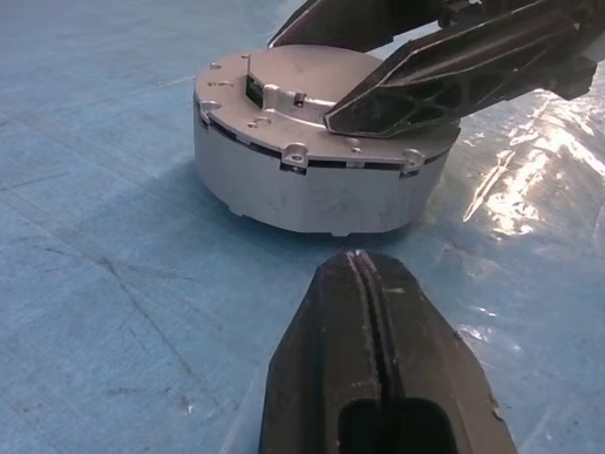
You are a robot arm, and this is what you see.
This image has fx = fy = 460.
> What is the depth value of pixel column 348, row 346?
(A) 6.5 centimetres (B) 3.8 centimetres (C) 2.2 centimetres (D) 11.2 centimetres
A
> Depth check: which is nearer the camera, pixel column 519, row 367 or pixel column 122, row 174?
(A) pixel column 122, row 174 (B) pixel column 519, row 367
B
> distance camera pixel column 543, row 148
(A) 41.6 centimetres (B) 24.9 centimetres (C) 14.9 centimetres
B
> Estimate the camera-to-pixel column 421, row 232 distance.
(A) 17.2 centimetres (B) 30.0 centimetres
A
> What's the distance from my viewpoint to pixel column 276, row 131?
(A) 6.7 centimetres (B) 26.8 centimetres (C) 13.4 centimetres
C
